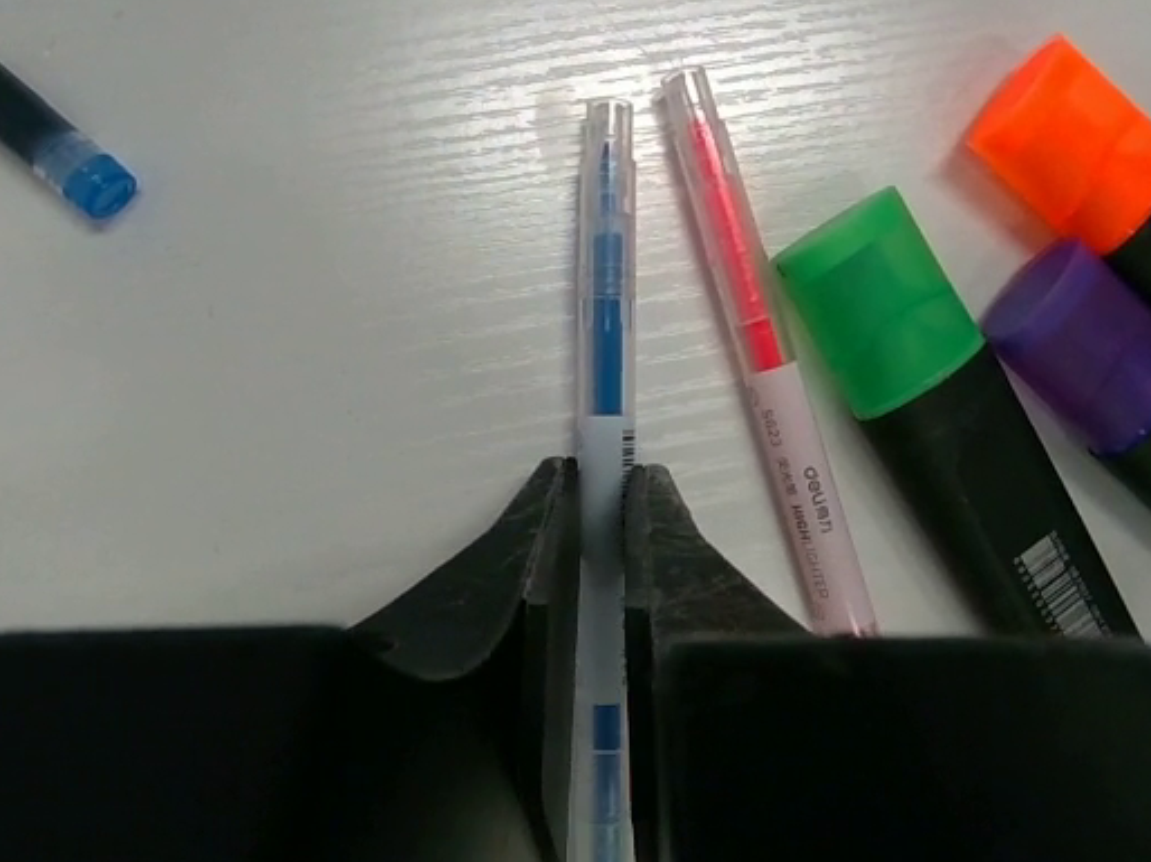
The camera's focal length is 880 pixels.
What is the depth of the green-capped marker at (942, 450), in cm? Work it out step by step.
Real size ≈ 2.5 cm
Edge pixels: (893, 480), (1020, 404)
Size in the image = √((1020 - 893)² + (480 - 404)²) = 148 px
Distance from the camera = focal length · real size / size in the image = 880 · 2.5 / 148 = 14.9 cm
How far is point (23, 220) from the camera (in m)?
0.14
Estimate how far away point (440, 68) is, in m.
0.15
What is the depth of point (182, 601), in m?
0.14
